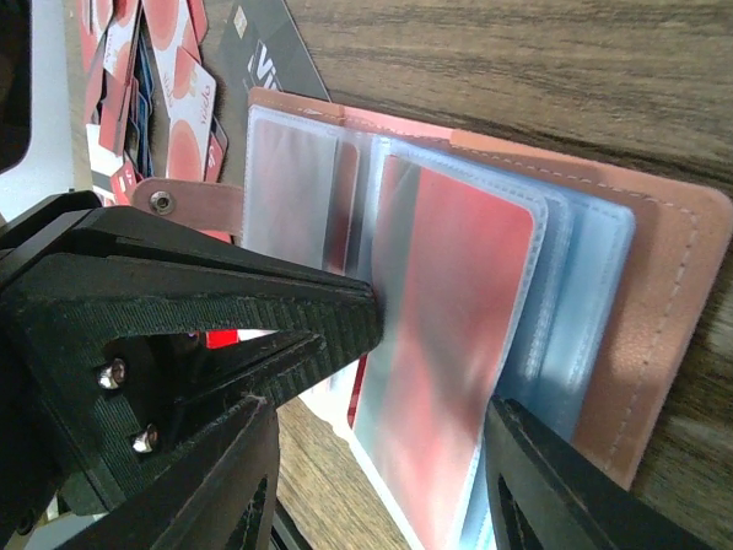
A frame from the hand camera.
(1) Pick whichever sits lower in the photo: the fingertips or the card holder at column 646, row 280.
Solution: the fingertips
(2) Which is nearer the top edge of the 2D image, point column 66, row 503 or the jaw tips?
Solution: the jaw tips
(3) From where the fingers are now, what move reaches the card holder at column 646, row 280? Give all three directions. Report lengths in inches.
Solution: 1.8 right, 1.3 up, 0.0 forward
